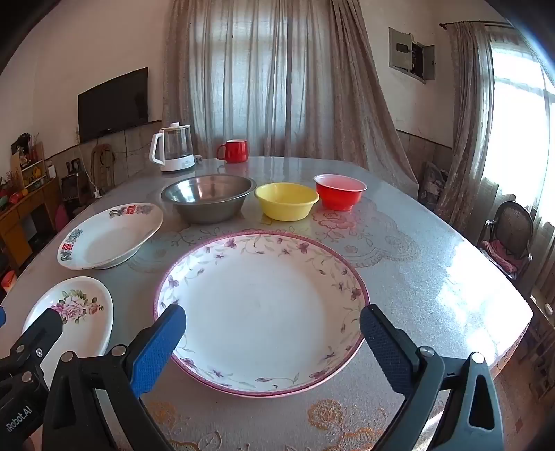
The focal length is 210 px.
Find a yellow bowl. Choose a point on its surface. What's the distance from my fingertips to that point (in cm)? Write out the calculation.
Where the fingertips would meet: pixel (274, 301), depth ≈ 12.9 cm
Yellow bowl: pixel (280, 194), depth ≈ 42.2 cm
Forward = object depth - fingertip depth = 42.2 - 12.9 = 29.3 cm
Right of the fingertips ≈ 1.4 cm
Down from the fingertips ≈ -13.2 cm
Distance = sqrt(forward^2 + right^2 + down^2) = sqrt(29.3^2 + 1.4^2 + (-13.2)^2) = 32.2 cm
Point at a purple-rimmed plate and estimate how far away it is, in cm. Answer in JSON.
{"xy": [272, 304], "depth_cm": 20.9}
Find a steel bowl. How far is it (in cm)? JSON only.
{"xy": [195, 205], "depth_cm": 30.0}
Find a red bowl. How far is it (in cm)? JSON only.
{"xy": [340, 193], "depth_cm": 38.3}
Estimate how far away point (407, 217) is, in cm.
42.1
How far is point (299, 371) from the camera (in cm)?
14.3
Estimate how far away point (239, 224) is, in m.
0.356
